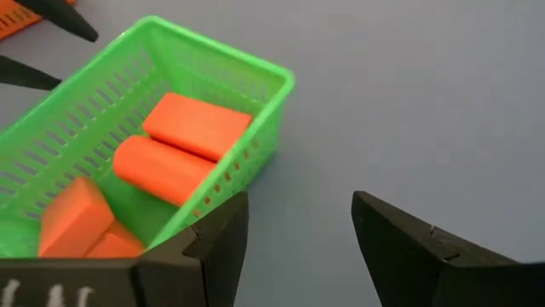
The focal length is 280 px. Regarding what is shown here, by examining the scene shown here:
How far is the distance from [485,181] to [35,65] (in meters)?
0.374

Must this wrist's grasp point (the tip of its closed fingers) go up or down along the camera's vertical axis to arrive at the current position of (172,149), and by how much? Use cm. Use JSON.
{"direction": "up", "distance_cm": 2.1}

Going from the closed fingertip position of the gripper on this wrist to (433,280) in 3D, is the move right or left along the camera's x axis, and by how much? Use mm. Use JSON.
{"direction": "right", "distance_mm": 25}

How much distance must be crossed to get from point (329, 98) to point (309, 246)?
0.102 m

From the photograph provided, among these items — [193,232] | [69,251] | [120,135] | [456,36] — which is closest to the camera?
[193,232]

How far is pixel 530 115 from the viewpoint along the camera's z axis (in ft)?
0.552

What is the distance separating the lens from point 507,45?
0.197m

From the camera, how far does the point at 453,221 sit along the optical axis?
0.145m

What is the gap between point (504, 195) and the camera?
147 millimetres

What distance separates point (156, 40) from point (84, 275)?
16.6 centimetres

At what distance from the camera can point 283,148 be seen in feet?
0.588

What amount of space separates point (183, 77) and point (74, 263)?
16.2cm

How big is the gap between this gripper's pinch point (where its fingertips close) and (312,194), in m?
0.054

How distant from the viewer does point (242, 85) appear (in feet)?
0.484

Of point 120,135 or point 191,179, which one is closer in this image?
point 191,179

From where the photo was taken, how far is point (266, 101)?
146mm

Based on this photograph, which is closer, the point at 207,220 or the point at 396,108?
the point at 207,220

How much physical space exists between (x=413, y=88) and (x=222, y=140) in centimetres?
13.8

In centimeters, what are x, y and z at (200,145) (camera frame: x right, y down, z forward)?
(-3.8, -0.5, 14.1)

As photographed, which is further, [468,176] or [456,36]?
[456,36]

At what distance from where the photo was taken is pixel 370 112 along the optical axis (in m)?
0.185

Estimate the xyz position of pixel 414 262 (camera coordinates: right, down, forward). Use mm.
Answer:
(34, 26, 66)

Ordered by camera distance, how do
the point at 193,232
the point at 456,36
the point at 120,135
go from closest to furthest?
the point at 193,232
the point at 120,135
the point at 456,36

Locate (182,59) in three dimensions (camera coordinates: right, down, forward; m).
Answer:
(-0.055, -0.057, 0.165)

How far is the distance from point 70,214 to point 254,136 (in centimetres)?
9.6

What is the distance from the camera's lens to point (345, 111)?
0.617ft

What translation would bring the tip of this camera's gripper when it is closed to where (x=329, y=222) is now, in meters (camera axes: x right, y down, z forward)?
(0.020, 0.019, 0.043)
